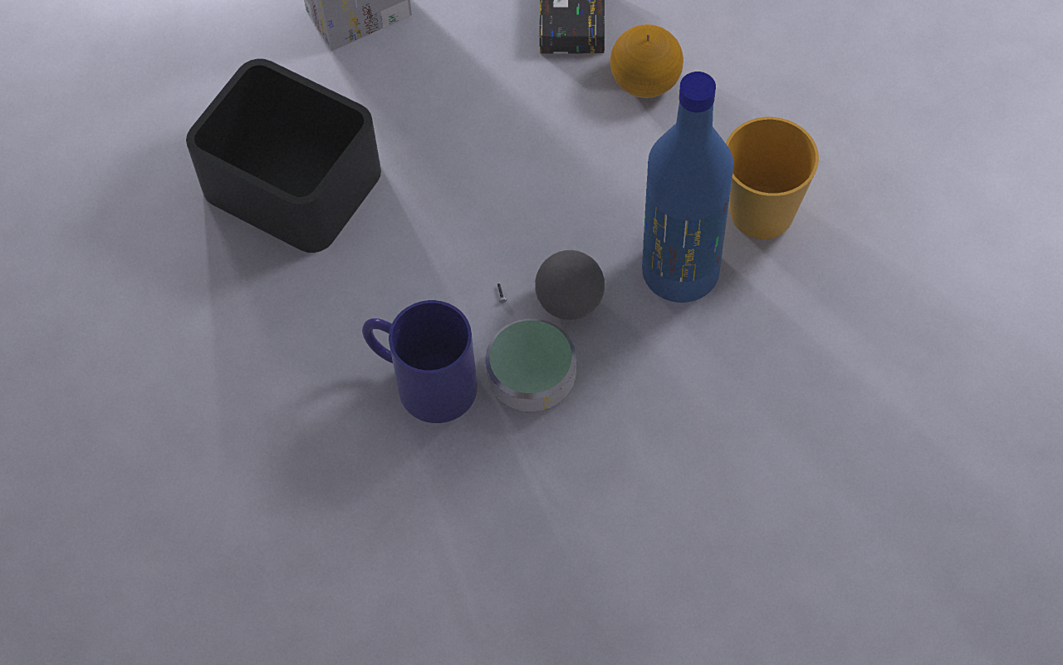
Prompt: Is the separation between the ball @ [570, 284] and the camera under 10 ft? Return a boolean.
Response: true

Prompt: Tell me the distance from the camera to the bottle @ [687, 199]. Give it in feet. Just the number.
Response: 5.3

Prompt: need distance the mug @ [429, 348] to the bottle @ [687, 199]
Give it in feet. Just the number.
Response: 1.0

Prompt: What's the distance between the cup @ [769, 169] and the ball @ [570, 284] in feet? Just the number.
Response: 0.8

